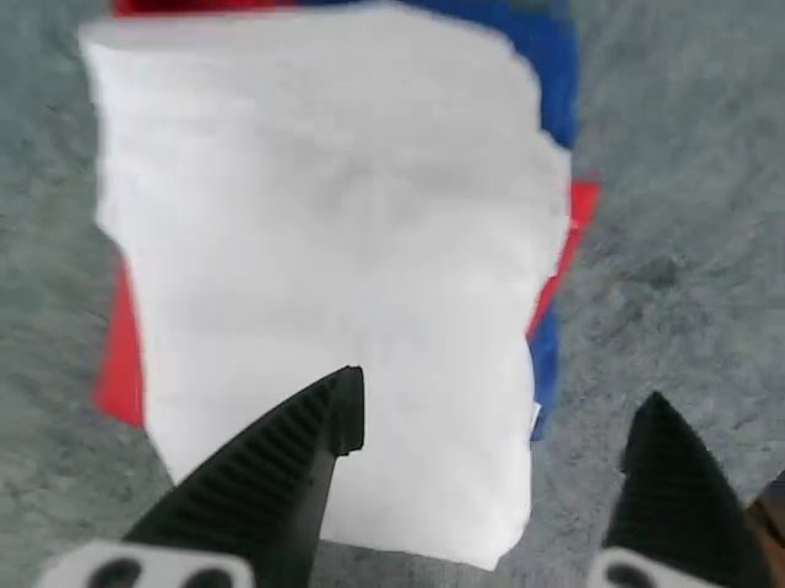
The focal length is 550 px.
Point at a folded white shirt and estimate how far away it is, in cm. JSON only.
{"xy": [333, 257], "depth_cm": 18.1}
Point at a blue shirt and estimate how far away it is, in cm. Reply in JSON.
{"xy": [546, 75], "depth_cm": 19.7}
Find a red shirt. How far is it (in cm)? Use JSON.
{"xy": [118, 354], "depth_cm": 21.3}
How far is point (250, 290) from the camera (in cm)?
18.6
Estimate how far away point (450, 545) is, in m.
0.19
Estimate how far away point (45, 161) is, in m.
0.22
